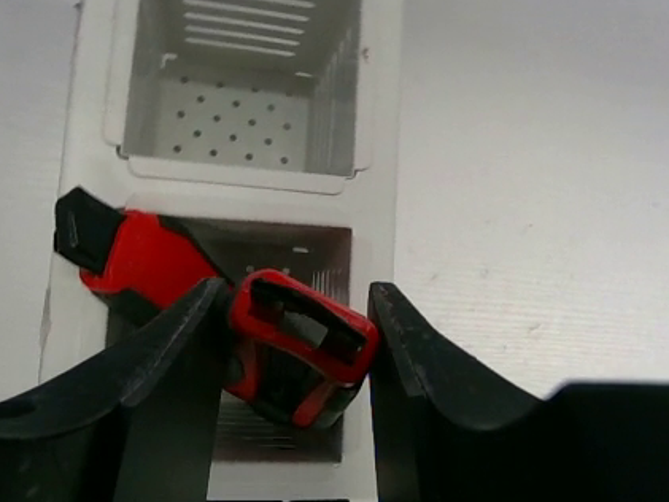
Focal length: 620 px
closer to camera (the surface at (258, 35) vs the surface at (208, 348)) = surface at (208, 348)
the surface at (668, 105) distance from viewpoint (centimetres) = 38.9
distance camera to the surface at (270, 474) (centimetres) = 19.1
